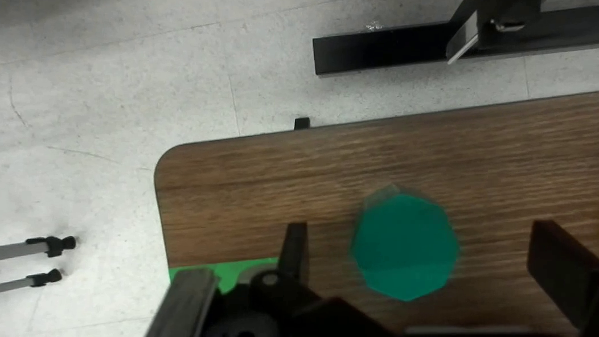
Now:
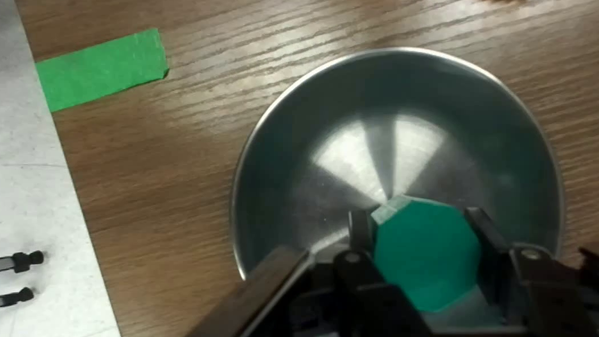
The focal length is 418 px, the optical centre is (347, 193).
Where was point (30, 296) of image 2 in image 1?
[58, 277]
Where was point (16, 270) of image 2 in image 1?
[49, 254]
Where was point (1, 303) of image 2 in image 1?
[32, 283]
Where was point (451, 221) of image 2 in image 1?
moved
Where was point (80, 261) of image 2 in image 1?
[109, 252]
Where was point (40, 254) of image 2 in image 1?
[73, 239]
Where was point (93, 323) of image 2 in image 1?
[114, 311]
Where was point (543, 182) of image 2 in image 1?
moved
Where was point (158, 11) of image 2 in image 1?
hidden
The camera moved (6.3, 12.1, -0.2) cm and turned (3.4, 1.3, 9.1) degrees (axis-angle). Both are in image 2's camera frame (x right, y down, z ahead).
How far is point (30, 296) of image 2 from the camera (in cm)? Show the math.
Match in image 1: (58, 277)
Lens distortion: small
Corrected for the turn = (58, 277) rotated by (-3.4, -1.3, -9.1) degrees = (58, 352)
Disparity in y = 352 - 296 = 56 px
Pixels from centre = 352 - 193 = 159 px
Depth = (focal length * move down - pixels from centre * move ahead) / disparity = (418 * 12.1 - 159 * (-0.2)) / 56 = (5057.8 - (-31.8)) / 56 = 5089.6 / 56 = 90.9 cm
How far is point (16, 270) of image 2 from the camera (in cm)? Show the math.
Match in image 1: (49, 254)
Lens distortion: small
Corrected for the turn = (49, 254) rotated by (-3.4, -1.3, -9.1) degrees = (46, 330)
Disparity in y = 330 - 270 = 60 px
Pixels from centre = 330 - 193 = 137 px
Depth = (focal length * move down - pixels from centre * move ahead) / disparity = (418 * 12.1 - 137 * (-0.2)) / 60 = (5057.8 - (-27.4)) / 60 = 5085.2 / 60 = 84.8 cm
